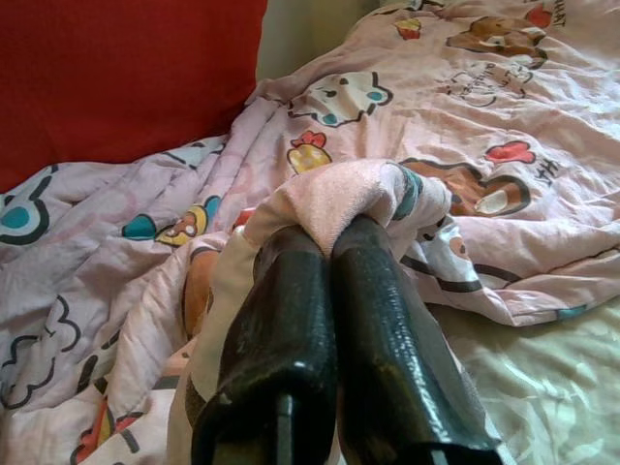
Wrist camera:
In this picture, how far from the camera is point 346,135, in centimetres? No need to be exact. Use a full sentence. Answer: Point 346,135 appears at a camera distance of 65 cm.
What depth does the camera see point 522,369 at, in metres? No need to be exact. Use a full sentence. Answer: Relative to the camera, point 522,369 sits at a depth of 0.37 m.
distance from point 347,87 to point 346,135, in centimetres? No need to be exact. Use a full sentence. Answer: In the real scene, point 347,87 and point 346,135 are separated by 15 cm, point to point.
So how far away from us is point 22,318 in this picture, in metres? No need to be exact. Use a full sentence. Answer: The distance between the lens and point 22,318 is 0.40 m.
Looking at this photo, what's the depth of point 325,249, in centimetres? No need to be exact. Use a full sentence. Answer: Seen from the camera, point 325,249 lies at a depth of 8 cm.
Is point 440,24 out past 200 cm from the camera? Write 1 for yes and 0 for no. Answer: 0
